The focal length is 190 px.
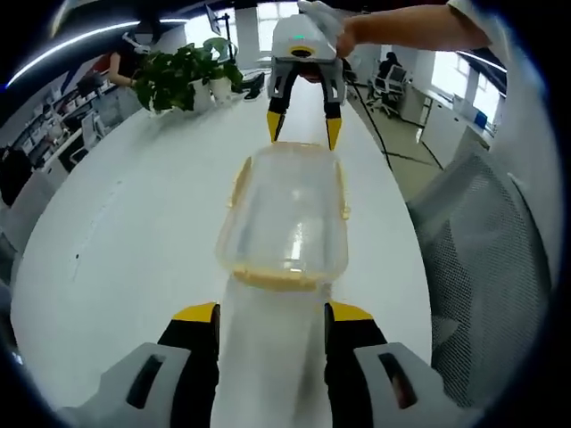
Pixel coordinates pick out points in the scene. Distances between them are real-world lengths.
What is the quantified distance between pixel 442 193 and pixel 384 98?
3.186m

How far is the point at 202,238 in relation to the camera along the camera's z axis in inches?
9.22

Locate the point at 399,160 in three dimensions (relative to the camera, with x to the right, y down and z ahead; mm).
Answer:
(1228, -574, 1616)

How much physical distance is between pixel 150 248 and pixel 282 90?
28.8 centimetres

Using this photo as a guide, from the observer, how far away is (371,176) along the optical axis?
0.311m

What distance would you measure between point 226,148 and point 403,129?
287.0cm

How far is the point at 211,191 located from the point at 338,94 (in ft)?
0.781

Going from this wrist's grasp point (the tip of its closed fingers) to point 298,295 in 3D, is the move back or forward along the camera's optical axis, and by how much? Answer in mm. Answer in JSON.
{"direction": "forward", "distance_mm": 64}

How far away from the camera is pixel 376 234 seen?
0.233m

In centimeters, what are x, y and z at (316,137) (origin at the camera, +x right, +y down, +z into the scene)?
(8.1, -17.8, 39.8)

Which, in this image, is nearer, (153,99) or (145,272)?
(145,272)

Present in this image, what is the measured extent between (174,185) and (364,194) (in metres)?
0.330

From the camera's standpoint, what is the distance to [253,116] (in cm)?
49.0

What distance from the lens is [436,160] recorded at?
1697mm

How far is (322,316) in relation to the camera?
0.171 metres

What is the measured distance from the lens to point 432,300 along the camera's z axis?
0.206 meters

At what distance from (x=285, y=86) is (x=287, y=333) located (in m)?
0.296

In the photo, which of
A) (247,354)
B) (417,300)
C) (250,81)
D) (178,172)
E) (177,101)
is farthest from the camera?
(250,81)

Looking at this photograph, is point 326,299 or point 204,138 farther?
point 204,138

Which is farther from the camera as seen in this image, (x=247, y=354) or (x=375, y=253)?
(x=375, y=253)

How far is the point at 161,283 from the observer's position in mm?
191

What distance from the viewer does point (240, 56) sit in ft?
8.839

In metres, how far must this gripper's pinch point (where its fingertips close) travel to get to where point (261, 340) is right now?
0.081

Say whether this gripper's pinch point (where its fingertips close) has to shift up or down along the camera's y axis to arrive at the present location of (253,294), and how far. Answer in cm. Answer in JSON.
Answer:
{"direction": "down", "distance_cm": 3.3}

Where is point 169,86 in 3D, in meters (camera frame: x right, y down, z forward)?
(-0.331, -0.391, 0.393)

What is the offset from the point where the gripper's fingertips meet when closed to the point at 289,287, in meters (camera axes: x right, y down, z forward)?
(0.012, 0.025, 0.066)

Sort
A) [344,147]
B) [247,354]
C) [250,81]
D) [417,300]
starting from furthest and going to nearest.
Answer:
[250,81] → [344,147] → [417,300] → [247,354]
